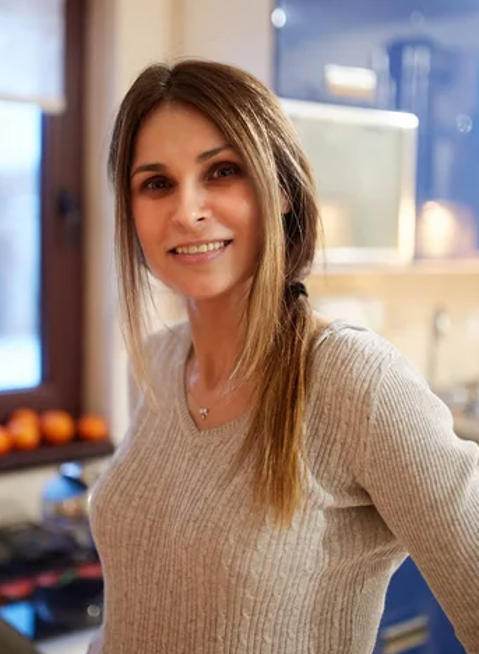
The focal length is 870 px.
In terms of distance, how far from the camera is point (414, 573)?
6.72 feet

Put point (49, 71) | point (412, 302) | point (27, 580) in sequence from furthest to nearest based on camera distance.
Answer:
point (412, 302)
point (49, 71)
point (27, 580)

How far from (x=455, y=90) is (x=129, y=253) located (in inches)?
62.0

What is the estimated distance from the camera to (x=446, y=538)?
0.87 m

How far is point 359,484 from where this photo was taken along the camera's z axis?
3.12 ft

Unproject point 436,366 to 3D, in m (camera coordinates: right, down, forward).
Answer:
(0.69, 0.14, 3.04)

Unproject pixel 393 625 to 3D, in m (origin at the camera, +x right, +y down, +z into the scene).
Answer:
(0.36, 0.69, 2.01)

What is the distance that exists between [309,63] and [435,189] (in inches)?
23.3

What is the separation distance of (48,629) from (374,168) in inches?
53.8

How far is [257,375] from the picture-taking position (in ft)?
3.41

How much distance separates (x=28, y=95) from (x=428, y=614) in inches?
61.8

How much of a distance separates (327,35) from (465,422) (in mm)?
1294

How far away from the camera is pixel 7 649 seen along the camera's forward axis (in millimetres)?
1545

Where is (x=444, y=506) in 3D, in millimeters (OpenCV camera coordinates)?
(204, 178, 864)

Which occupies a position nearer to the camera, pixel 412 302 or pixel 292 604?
pixel 292 604

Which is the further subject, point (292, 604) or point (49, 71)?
point (49, 71)

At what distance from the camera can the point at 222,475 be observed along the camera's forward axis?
101 cm

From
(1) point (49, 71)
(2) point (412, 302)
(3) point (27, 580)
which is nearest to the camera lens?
(3) point (27, 580)

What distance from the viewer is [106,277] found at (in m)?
2.25

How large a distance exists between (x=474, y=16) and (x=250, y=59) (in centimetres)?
84

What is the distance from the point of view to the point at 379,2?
220 cm

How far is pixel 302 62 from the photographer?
2.02 metres

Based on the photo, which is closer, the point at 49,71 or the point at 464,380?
the point at 49,71
